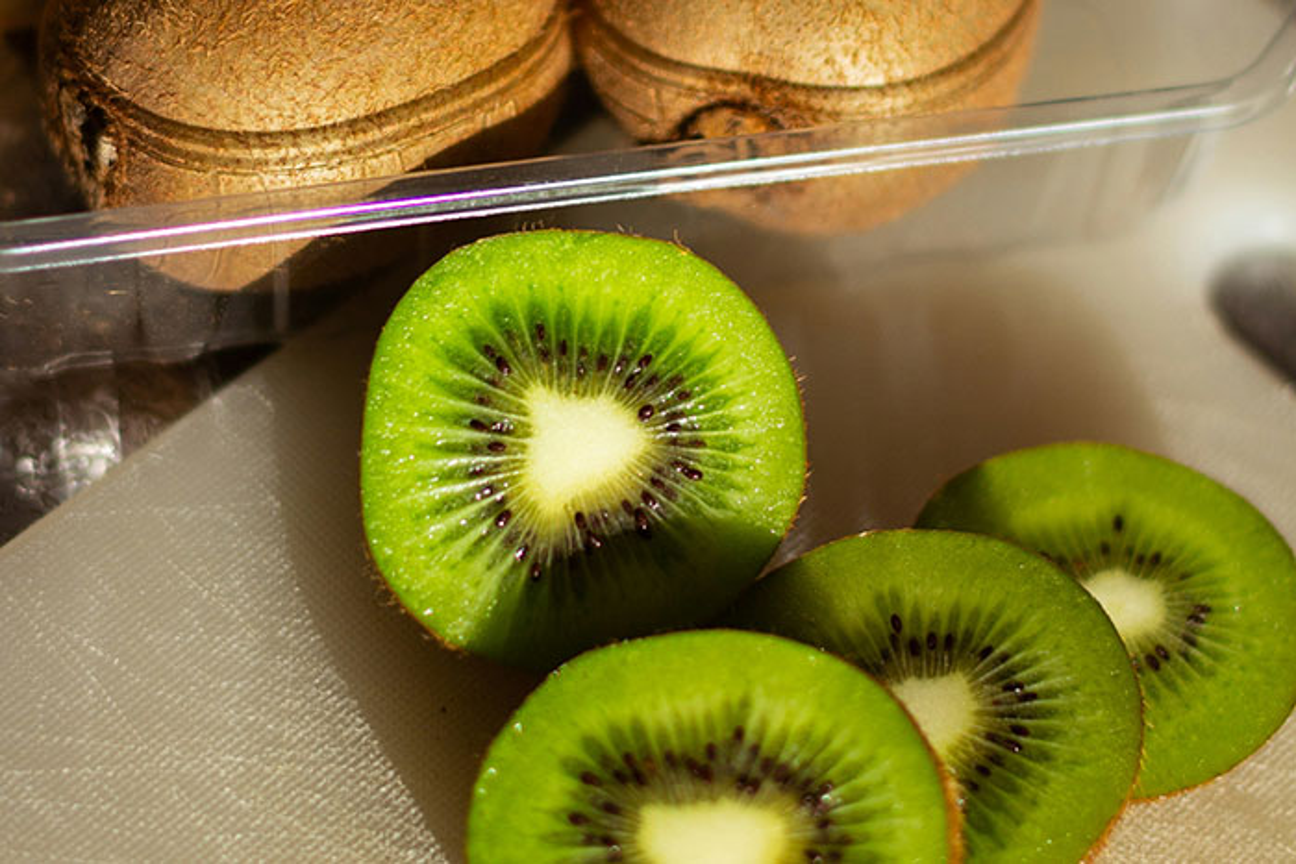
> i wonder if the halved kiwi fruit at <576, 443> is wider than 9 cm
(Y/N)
N
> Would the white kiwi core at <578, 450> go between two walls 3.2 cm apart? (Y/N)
Y
